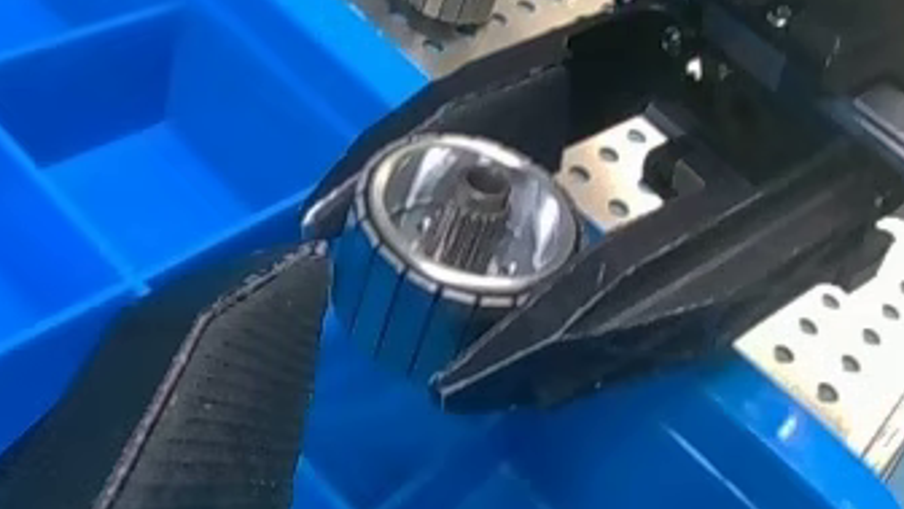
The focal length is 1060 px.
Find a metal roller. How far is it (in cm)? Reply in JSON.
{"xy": [456, 224], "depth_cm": 15.5}
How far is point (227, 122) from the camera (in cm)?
22.6
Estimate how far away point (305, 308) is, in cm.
9.9
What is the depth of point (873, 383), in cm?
28.5
